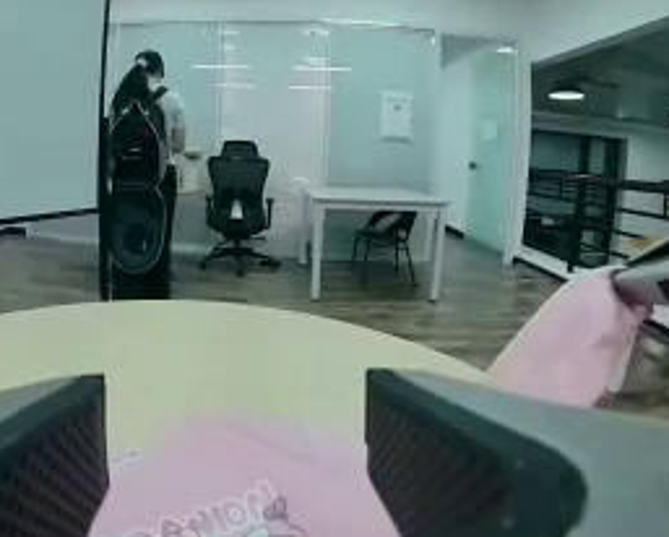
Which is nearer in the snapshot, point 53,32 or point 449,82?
point 53,32

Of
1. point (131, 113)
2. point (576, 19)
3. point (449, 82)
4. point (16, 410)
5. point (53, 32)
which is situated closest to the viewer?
point (16, 410)

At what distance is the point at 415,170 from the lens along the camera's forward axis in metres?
3.914

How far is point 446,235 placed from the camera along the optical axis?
5.323m

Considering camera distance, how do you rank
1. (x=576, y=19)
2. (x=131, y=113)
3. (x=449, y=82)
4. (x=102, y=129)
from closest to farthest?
(x=102, y=129)
(x=131, y=113)
(x=576, y=19)
(x=449, y=82)

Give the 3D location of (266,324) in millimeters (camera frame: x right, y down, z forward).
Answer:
(-118, 102, 707)

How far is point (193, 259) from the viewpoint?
354.4 centimetres

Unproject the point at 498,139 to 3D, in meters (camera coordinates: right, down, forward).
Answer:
(1.867, -1.353, 4.240)

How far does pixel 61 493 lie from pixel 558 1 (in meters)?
4.607

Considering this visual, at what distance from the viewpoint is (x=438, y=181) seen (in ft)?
13.213

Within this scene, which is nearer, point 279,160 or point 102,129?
point 102,129

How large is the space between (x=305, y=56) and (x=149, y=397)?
3.700 meters

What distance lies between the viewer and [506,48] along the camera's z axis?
3.841 metres

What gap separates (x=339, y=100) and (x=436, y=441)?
3.887 meters

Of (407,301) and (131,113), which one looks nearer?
(131,113)

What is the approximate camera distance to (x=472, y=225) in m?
4.957

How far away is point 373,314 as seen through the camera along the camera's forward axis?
8.979 ft

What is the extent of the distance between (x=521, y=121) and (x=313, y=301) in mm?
2918

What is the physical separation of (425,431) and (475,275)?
387.6cm

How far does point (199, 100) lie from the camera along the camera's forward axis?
337.2cm

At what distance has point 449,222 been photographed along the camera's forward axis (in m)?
5.189

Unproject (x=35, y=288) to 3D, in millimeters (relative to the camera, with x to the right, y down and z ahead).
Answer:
(-2090, 229, 2309)

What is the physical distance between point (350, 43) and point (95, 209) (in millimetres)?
3228
